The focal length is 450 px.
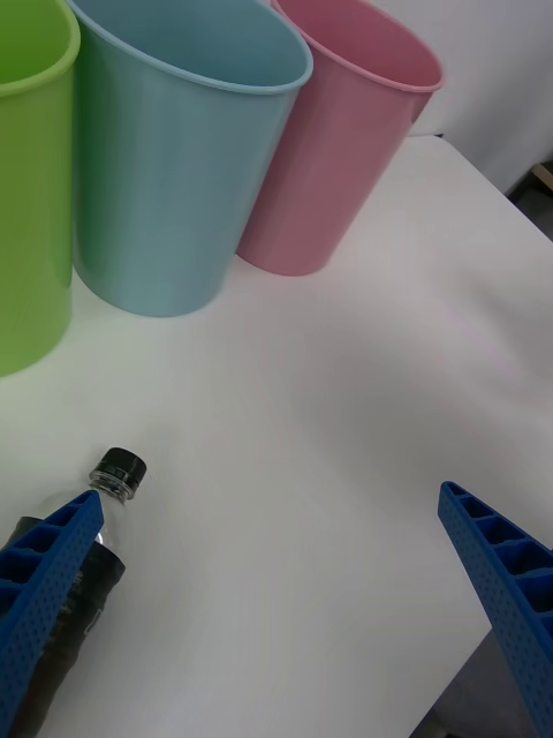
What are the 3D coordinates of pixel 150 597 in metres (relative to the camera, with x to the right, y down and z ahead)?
(-0.084, 0.152, 0.302)

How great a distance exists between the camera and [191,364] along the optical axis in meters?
0.413

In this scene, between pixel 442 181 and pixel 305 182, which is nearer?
pixel 305 182

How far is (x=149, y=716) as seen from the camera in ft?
0.881

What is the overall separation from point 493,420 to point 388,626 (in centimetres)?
26.3

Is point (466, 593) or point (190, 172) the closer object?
point (190, 172)

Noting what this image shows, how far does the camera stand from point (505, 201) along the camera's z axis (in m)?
0.832

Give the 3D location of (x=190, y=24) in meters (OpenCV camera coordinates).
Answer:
(-0.067, -0.275, 0.355)

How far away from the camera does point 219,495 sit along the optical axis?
0.355m

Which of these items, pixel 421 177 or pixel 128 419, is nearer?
pixel 128 419

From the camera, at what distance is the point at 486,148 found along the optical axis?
1.046 meters

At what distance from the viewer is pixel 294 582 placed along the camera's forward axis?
33.8 centimetres

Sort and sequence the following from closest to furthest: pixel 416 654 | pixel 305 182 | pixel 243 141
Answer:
pixel 243 141, pixel 416 654, pixel 305 182

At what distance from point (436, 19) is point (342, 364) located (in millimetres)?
535

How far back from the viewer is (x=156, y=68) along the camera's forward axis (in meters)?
0.245

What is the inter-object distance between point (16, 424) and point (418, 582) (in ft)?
1.117

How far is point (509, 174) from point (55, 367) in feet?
4.415

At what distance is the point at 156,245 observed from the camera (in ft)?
1.149

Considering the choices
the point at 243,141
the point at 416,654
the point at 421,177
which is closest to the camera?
the point at 243,141

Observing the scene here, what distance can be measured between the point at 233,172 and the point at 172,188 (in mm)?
44

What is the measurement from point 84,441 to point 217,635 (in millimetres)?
169

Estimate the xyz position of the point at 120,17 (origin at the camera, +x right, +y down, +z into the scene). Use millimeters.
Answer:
(-115, -262, 332)

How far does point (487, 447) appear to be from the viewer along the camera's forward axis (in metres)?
0.476
